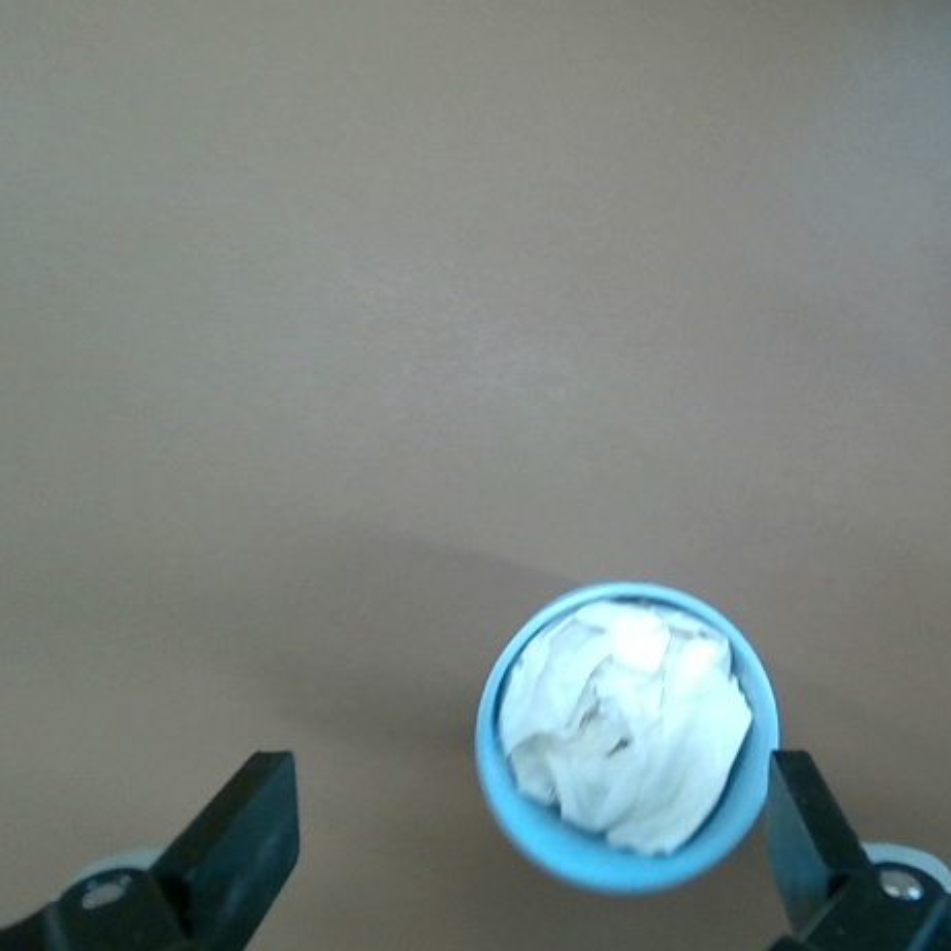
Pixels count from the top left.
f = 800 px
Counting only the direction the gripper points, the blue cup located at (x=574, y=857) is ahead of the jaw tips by 0.051 m.
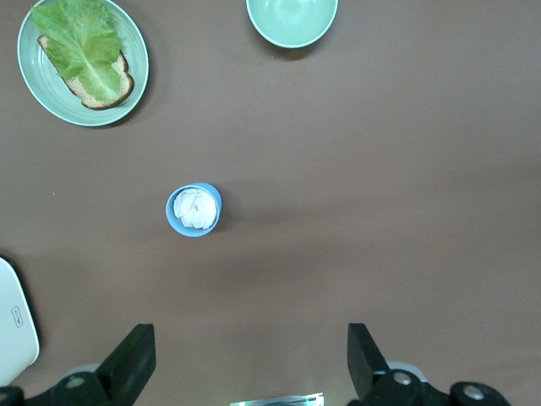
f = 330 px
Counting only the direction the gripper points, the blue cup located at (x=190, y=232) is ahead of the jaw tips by 0.336 m.
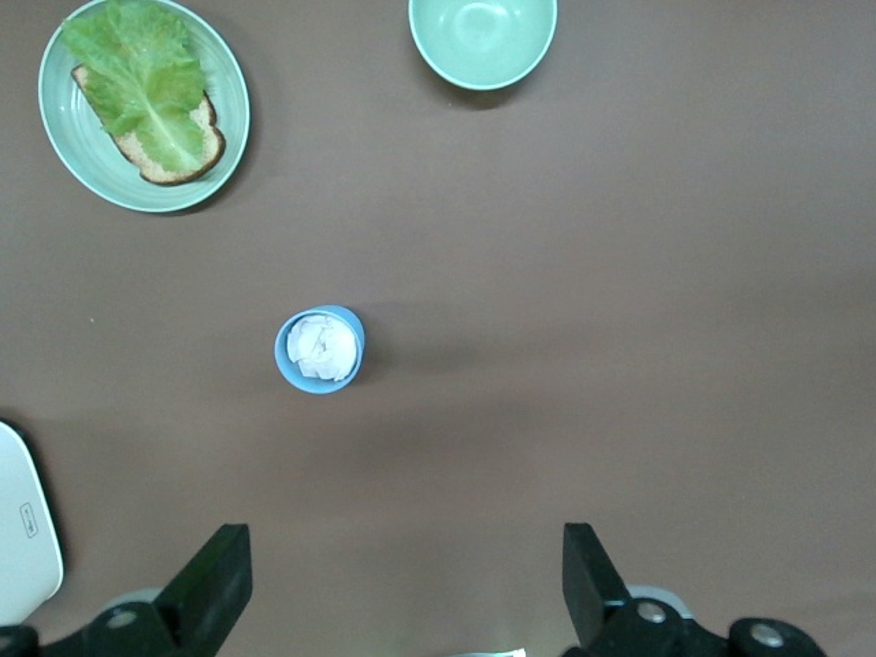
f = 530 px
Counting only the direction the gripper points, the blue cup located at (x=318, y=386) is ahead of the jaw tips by 0.337 m.
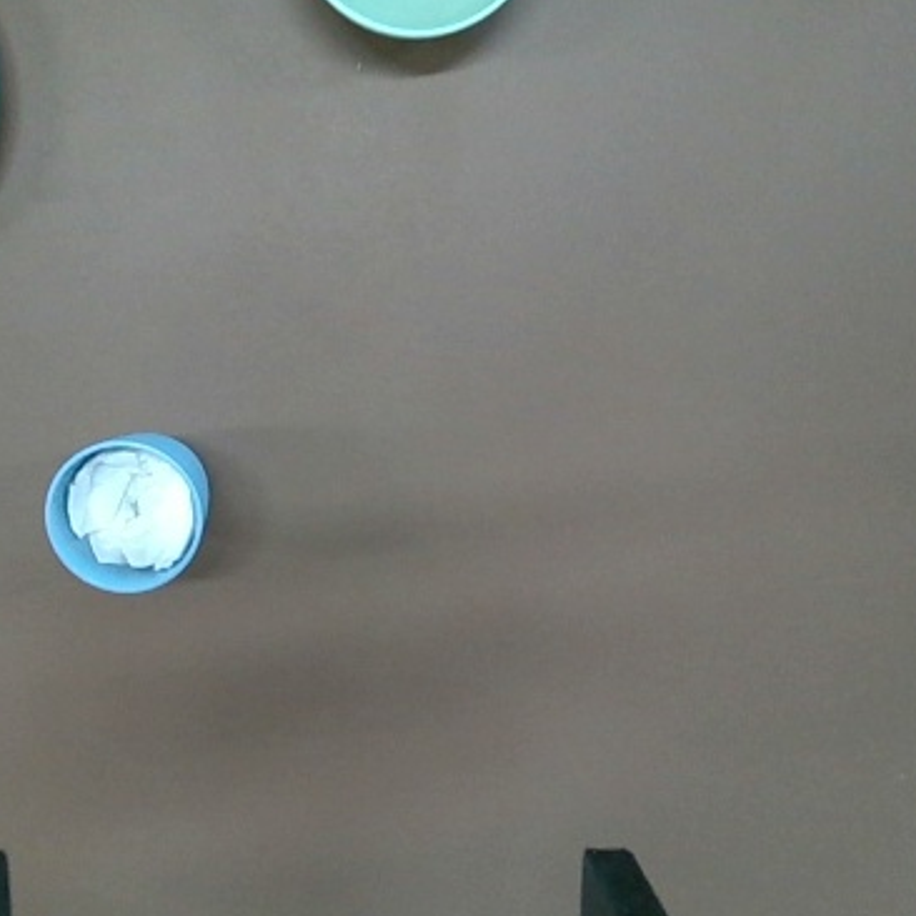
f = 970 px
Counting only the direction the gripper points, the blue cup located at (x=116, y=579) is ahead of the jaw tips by 0.338 m.
